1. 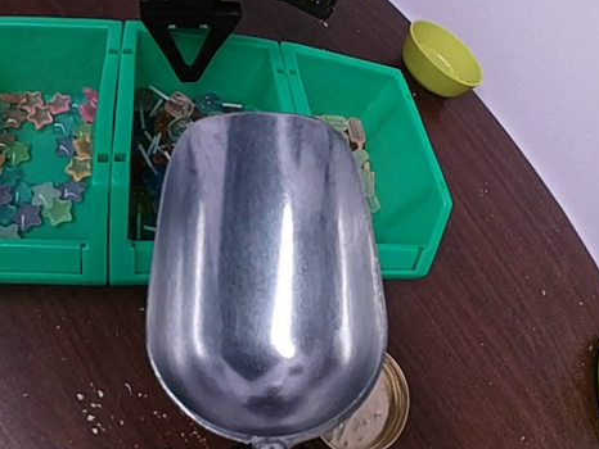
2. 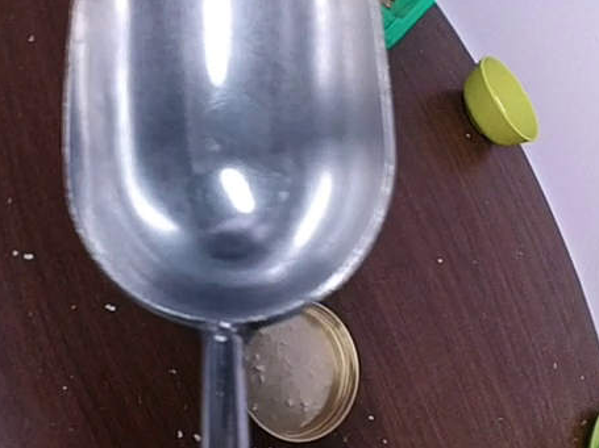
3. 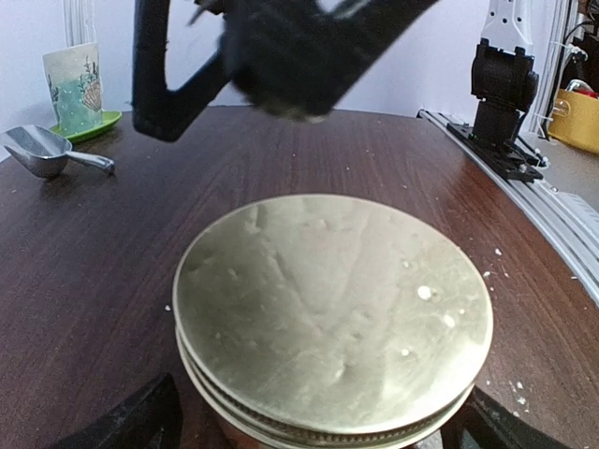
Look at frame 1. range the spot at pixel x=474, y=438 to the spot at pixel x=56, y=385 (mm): 334
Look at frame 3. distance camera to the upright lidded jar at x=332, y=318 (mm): 65
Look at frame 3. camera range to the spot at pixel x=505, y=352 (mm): 131
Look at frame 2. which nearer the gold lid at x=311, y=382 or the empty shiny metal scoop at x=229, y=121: empty shiny metal scoop
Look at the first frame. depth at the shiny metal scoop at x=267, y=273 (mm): 122
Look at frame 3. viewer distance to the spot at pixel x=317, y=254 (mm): 80
